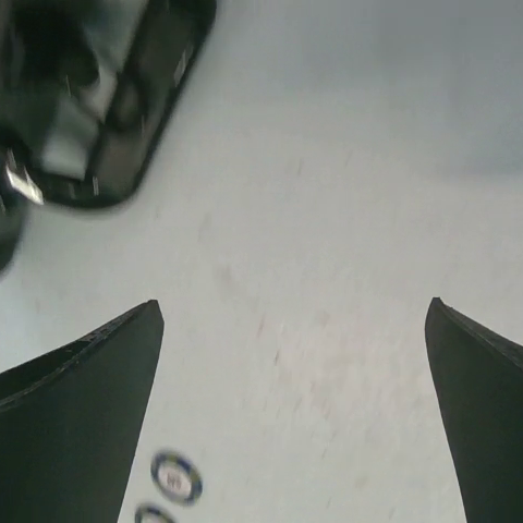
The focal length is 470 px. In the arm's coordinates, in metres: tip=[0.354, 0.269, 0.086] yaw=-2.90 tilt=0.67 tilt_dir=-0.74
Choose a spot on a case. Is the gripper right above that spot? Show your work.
Case: pixel (73, 65)
Spot straight below the gripper: (359, 246)
Offset right in the picture ~ -0.123 m
Offset up in the picture ~ 0.078 m
Picture right, in the arm's axes = (cos(yaw), sin(yaw)) = (cos(-2.90), sin(-2.90)) = (-0.971, -0.239)
Picture up, in the arm's axes = (-sin(yaw), cos(yaw)) = (0.239, -0.971)
Move = offset right * picture right + offset up * picture up = -0.123 * (-0.971, -0.239) + 0.078 * (0.239, -0.971) = (0.138, -0.046) m
Target = tip + move = (0.354, 0.269) + (0.138, -0.046) = (0.492, 0.223) m
Length of the move = sqrt(0.138**2 + (-0.046)**2) = 0.145 m
Lined up (within 0.02 m)? 0.145 >= 0.02, so no
